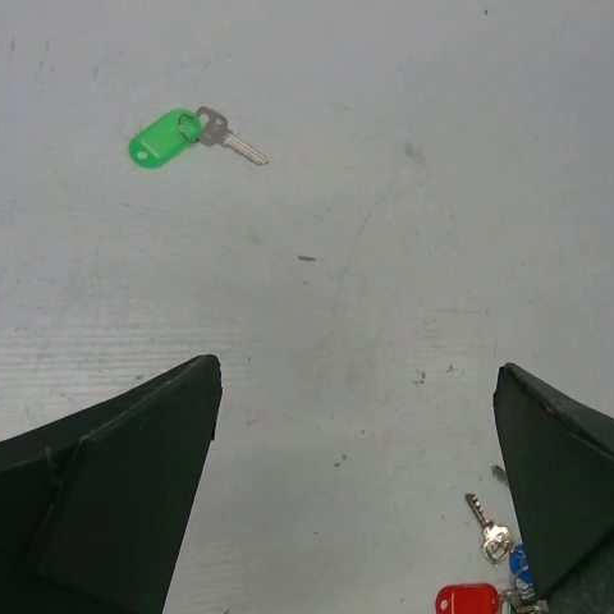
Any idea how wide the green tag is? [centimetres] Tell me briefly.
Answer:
Maybe 2.4 centimetres.
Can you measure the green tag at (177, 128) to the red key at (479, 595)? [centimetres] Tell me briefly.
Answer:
roughly 35.7 centimetres
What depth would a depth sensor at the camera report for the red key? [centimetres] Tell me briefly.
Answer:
About 32.9 centimetres.
